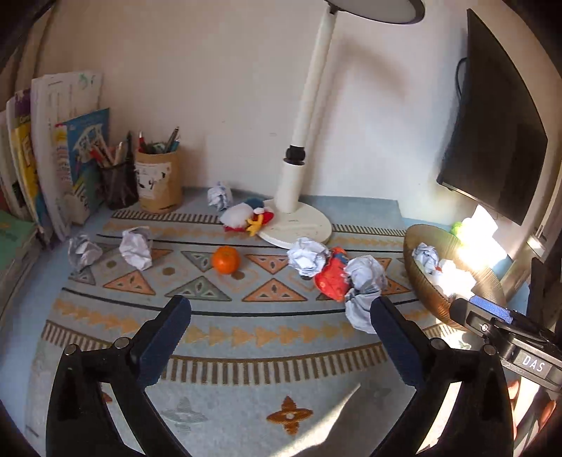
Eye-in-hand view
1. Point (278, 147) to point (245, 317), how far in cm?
33.7cm or so.
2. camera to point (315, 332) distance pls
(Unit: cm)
24.1cm or so.
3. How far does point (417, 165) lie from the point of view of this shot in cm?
Point (417, 165) sits about 47.7cm away.
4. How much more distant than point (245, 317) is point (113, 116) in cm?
Around 7.1cm deeper.
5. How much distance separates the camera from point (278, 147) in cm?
Somewhere near 42.6cm.
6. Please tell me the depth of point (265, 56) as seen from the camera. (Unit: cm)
The camera is 30.5cm from point (265, 56).
